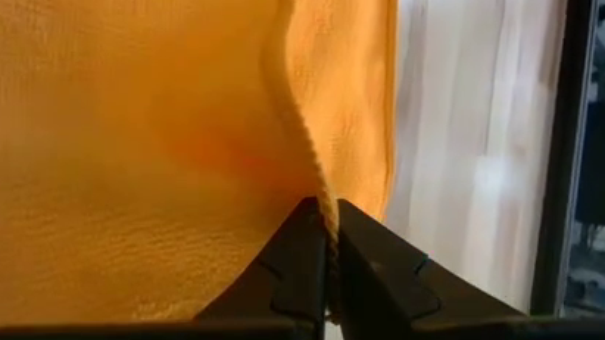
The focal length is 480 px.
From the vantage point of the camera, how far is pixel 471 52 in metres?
0.297

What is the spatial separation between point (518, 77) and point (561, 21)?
10.5 centimetres

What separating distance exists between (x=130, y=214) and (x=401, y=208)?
0.156 m

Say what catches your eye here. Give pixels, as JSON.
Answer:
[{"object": "orange cloth", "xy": [311, 174]}]

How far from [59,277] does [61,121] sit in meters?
0.042

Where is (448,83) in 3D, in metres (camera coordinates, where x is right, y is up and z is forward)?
(0.085, 0.051, 0.279)

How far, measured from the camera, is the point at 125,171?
0.137 metres

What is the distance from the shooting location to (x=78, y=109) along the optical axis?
126 mm

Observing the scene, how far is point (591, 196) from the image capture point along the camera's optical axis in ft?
7.486

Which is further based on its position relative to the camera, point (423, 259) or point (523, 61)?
point (523, 61)

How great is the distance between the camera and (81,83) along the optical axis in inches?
4.93

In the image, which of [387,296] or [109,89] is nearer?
[387,296]

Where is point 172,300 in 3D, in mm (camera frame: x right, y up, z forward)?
(-39, -40, 147)

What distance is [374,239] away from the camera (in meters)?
0.083

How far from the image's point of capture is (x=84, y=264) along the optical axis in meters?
0.132

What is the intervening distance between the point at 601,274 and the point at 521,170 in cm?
274.3

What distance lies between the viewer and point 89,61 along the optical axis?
0.413ft

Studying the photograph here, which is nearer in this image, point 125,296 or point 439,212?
point 125,296
